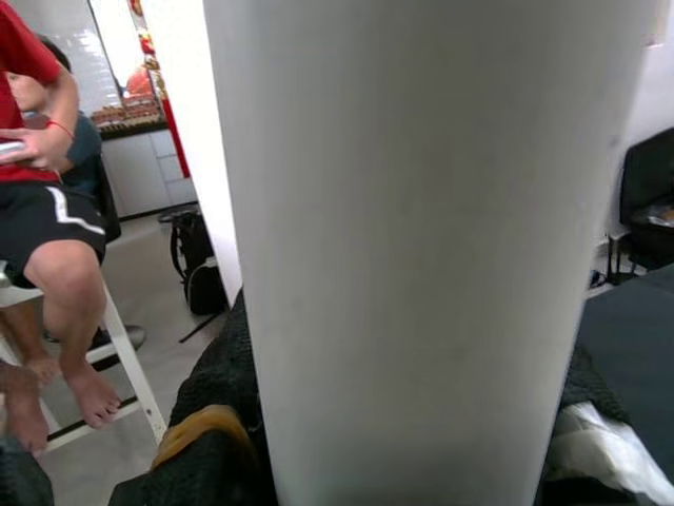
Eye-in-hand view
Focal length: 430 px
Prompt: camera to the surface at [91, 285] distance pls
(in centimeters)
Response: It's roughly 88.9 centimeters from the lens.

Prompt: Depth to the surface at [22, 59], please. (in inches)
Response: Its depth is about 36.8 inches.

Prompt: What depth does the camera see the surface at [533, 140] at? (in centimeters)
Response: Around 5.0 centimeters.

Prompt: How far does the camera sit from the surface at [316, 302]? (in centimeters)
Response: It's 5.5 centimeters away.

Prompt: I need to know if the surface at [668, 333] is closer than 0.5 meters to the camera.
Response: Yes

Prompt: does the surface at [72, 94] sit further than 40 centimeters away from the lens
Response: Yes

